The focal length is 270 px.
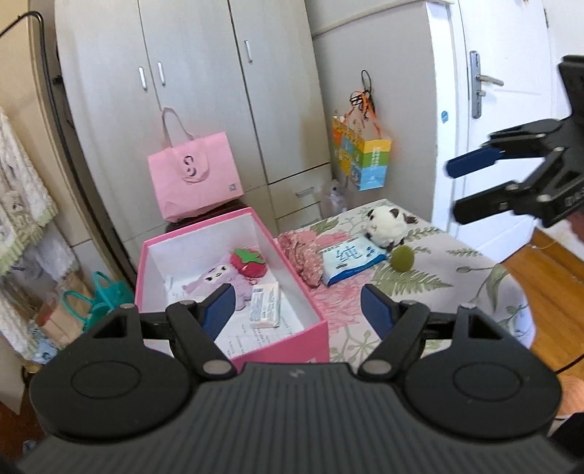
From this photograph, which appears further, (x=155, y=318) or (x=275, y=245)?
(x=275, y=245)

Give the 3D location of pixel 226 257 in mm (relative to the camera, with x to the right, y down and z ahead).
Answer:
(-121, 57, 470)

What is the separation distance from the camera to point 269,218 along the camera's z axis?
129.8 cm

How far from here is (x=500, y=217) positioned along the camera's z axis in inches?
37.69

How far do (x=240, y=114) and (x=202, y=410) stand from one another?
1.113 m

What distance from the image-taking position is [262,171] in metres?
1.176

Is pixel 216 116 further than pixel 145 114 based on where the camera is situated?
Yes

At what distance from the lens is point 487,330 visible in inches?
2.69

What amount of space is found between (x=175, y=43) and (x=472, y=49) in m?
1.018

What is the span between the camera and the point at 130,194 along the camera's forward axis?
3.063 ft

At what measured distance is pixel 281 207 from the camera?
4.273ft

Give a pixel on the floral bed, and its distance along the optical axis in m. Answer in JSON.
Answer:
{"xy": [420, 277], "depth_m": 0.408}

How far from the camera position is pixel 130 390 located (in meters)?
0.043

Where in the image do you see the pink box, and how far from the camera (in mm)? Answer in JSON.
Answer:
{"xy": [292, 341], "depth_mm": 233}

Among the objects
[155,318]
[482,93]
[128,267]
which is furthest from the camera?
[128,267]

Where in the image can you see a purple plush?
(219, 279)

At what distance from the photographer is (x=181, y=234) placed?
1.444ft

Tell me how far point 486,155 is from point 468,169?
0.89 inches

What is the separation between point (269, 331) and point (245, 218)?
0.201 m

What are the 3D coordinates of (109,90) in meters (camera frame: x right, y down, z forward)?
(-0.680, -0.494, 0.733)

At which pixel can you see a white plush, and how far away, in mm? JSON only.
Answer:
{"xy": [387, 222], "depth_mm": 454}
